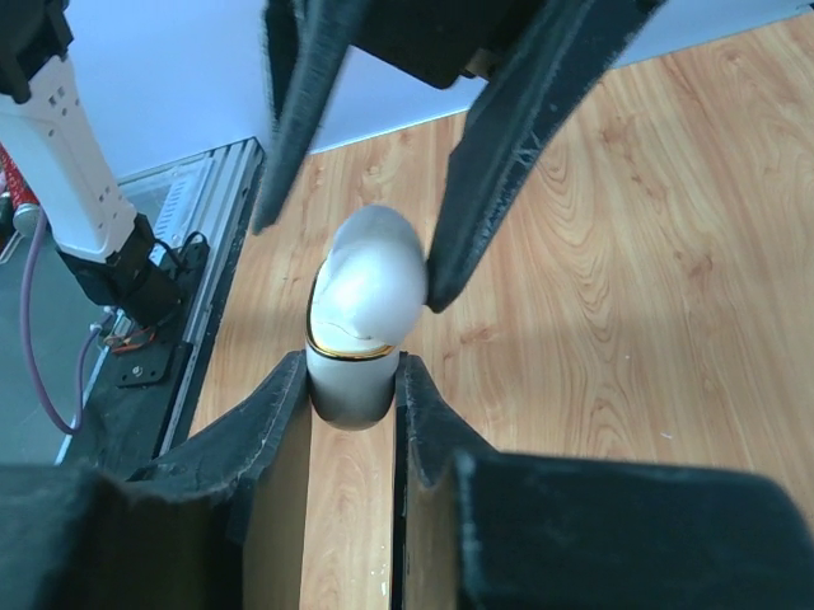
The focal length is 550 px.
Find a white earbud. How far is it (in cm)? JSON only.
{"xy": [368, 295], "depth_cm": 11.6}
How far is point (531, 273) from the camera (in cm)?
48.6
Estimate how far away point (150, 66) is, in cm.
73.9
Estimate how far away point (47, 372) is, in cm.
67.0
